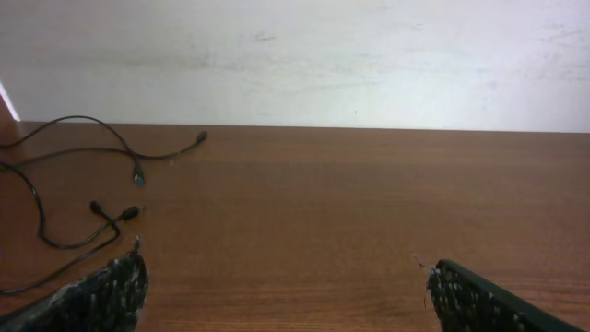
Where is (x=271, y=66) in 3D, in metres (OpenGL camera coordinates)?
(-0.047, 0.190, -0.572)

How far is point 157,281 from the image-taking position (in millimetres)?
289

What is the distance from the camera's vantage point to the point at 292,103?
0.61 meters

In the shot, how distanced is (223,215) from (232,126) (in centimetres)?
28.5

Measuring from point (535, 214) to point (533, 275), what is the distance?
123mm

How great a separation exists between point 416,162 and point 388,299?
28.9 centimetres

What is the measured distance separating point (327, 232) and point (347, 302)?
0.09m

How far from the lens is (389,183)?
45.2 centimetres

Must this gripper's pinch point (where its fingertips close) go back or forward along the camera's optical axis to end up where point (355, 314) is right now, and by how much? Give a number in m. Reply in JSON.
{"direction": "forward", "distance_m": 0.170}

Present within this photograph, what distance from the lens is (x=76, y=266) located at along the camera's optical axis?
301 mm

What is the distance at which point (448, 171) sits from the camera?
0.48 meters

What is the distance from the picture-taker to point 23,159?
0.48 m

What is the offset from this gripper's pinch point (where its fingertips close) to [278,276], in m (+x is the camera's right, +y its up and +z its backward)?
(-0.016, -0.076, -0.204)

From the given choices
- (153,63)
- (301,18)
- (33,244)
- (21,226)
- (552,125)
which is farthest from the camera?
(552,125)

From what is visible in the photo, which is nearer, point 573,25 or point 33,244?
point 33,244

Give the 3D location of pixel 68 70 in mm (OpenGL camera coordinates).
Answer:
(-439, 185, -572)

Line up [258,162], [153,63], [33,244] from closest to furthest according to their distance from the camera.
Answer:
1. [33,244]
2. [258,162]
3. [153,63]

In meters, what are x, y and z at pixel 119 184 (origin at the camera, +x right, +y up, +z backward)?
(-0.253, -0.026, -0.426)

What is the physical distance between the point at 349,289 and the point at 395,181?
0.718ft

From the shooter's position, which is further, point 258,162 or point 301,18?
point 301,18

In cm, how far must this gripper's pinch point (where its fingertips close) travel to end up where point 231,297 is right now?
21.1

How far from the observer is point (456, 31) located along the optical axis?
54.1cm

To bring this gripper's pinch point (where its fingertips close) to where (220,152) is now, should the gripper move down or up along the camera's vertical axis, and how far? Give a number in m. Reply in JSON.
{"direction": "up", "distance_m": 0.058}

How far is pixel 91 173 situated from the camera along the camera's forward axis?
450 millimetres

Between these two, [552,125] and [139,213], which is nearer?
[139,213]

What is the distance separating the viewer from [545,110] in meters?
0.62

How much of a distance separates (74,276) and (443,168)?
0.52 meters
